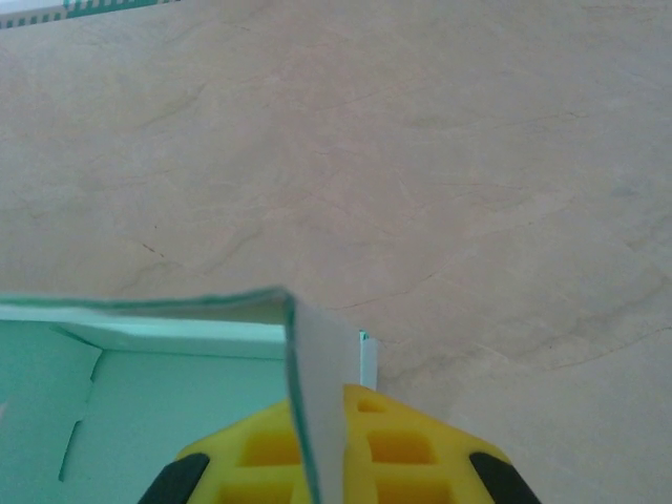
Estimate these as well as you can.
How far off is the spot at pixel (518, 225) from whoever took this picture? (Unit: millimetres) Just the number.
227
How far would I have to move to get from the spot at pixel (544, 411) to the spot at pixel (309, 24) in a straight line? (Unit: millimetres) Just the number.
315
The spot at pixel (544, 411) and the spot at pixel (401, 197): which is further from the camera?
spot at pixel (401, 197)
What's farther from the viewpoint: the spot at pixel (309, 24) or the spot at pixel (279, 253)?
spot at pixel (309, 24)
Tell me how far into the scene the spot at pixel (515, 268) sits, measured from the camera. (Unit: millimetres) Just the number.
216
